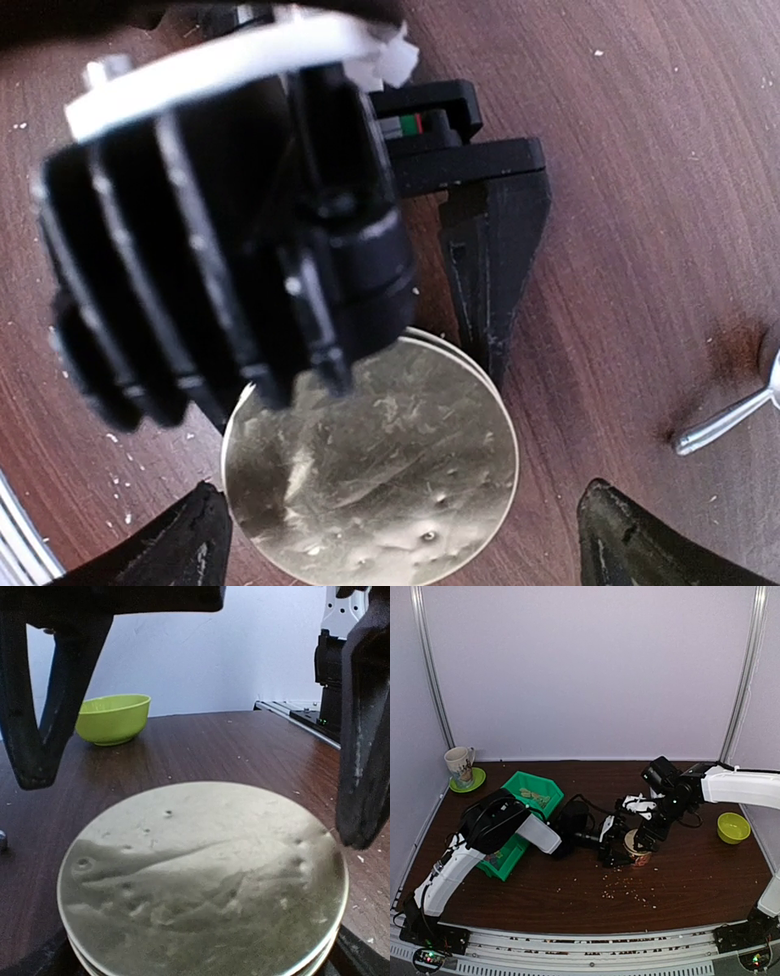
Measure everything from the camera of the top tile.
**Question:** Give the depth of the thin silver handle at <732, 414> relative to the camera.
[A] 0.087 m
[B] 0.301 m
[C] 0.047 m
[D] 0.162 m
**Answer:** D

**Question:** How far off is the spot at <528, 303> from whoever took this picture?
[A] 0.170 m
[B] 0.269 m
**Answer:** A

**Question:** What distance is the spot at <496, 547> from the camera at?
[A] 0.332 m
[B] 0.634 m
[C] 1.209 m
[D] 0.174 m
**Answer:** D

**Question:** i need the depth for the spot at <171, 463>
[A] 0.305 m
[B] 0.167 m
**Answer:** B

**Question:** Estimate depth: the spot at <708, 508>.
[A] 0.063 m
[B] 0.108 m
[C] 0.037 m
[D] 0.183 m
**Answer:** D

